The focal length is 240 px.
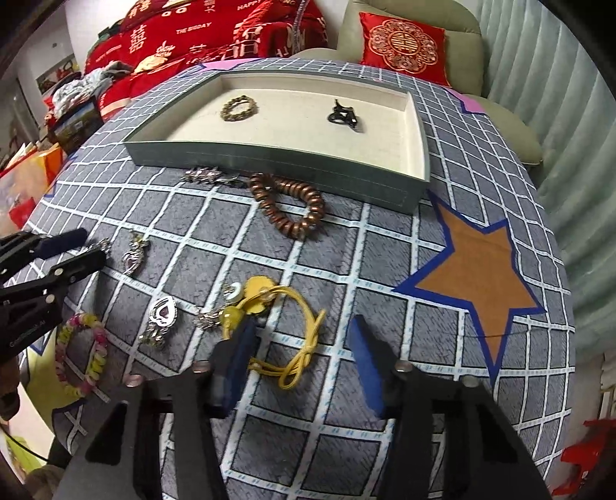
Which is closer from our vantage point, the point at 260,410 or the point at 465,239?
the point at 260,410

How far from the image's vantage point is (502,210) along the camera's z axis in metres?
0.18

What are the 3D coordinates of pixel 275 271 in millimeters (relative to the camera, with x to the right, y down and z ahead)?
(-16, 5, 144)

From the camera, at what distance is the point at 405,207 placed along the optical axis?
6.32 inches

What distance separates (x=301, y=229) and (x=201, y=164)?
113mm

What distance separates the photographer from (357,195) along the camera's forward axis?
0.17 m

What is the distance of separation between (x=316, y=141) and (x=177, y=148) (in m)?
0.13

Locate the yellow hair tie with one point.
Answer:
(293,339)

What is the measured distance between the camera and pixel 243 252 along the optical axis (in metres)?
0.15

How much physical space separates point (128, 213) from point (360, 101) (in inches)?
12.29

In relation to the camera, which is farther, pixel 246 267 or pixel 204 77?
pixel 204 77

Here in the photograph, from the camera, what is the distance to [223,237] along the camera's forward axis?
0.512 ft

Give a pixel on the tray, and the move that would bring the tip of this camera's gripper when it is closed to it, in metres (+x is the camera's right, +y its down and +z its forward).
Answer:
[277, 162], offset (-0.018, -0.109, 0.030)

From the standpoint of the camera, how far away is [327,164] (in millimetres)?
150

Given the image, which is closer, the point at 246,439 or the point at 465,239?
the point at 246,439

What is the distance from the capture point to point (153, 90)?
35.8 centimetres

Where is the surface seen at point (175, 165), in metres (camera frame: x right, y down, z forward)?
(-0.121, -0.094, 0.190)

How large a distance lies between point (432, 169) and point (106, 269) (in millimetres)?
312

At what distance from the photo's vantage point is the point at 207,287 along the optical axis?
0.14 metres
